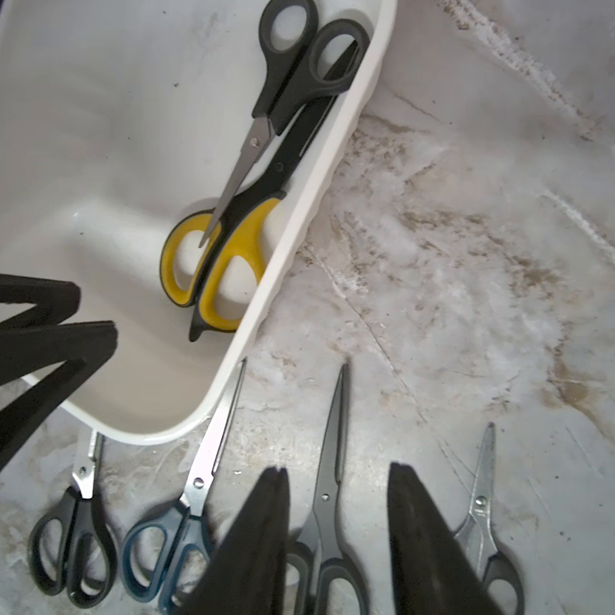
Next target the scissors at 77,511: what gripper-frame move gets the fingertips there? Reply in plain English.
Roughly 18.3 centimeters to the left, 17.7 centimeters down and 10.8 centimeters forward.
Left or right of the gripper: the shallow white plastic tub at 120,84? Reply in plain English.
That's left.
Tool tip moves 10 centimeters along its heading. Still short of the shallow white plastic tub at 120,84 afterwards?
Yes
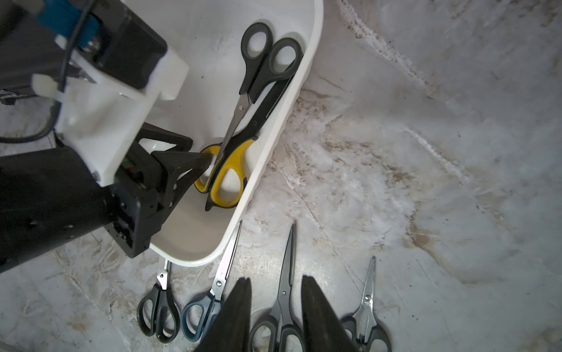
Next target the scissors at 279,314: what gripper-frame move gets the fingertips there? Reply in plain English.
Roughly 0.2 centimeters to the right, 15.0 centimeters down and 7.5 centimeters forward.
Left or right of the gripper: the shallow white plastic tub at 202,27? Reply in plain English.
That's left.
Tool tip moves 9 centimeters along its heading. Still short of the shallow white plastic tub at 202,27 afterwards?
Yes
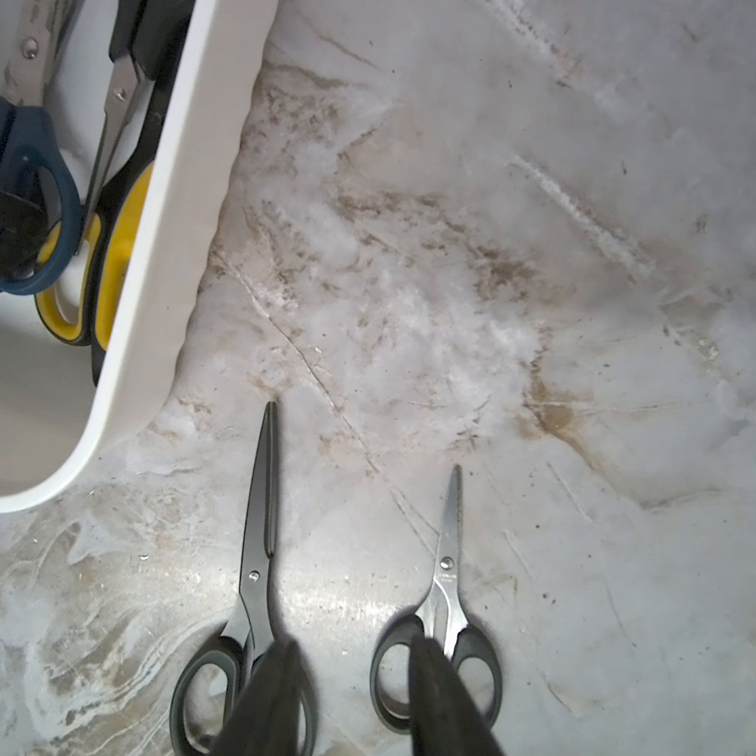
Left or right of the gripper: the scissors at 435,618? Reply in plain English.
That's right.
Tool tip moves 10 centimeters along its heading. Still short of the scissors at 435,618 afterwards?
No
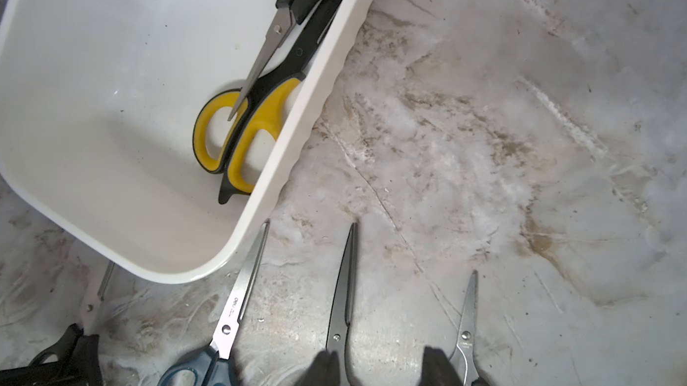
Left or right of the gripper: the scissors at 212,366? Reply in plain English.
That's left.
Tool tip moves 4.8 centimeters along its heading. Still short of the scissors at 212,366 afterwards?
Yes
